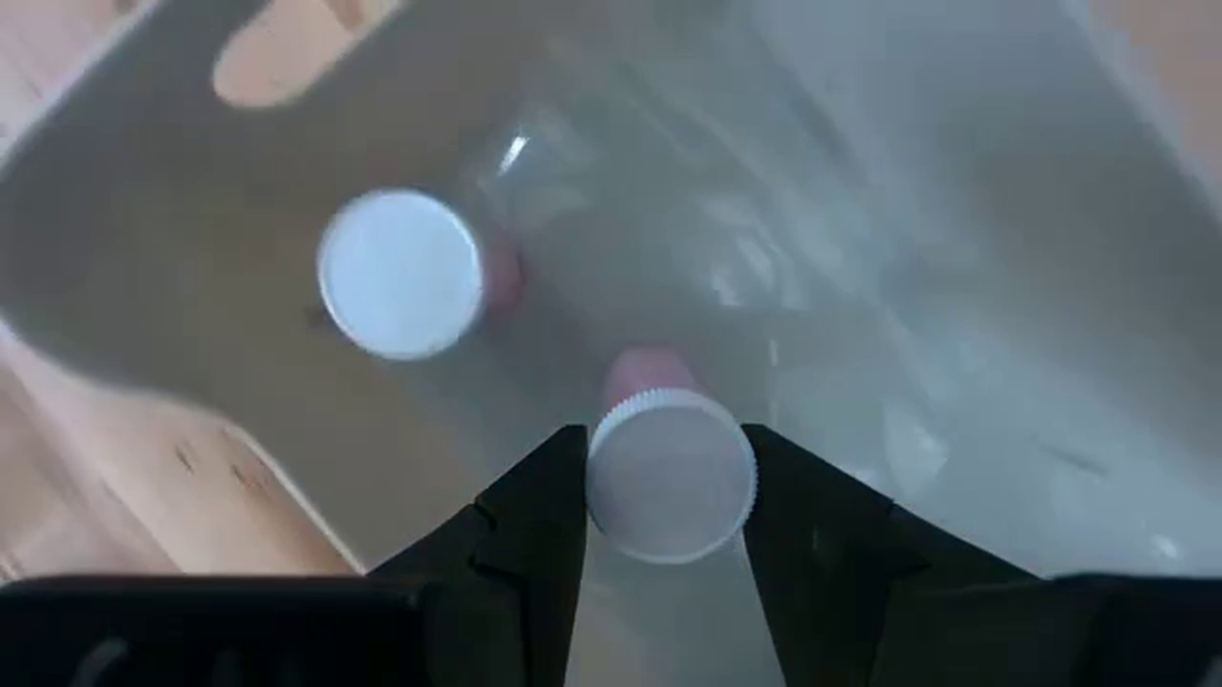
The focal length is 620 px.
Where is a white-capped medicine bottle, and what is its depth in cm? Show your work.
Position in the image: (665, 474)
Edges: (590, 455), (755, 455)
Apparent size = 755 - 590 = 165 px
Real size ≈ 2.3 cm
Distance = focal length · real size / apparent size = 620 · 2.3 / 165 = 8.6 cm
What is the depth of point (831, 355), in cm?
15.3
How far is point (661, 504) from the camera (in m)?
0.09
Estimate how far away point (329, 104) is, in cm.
14.9
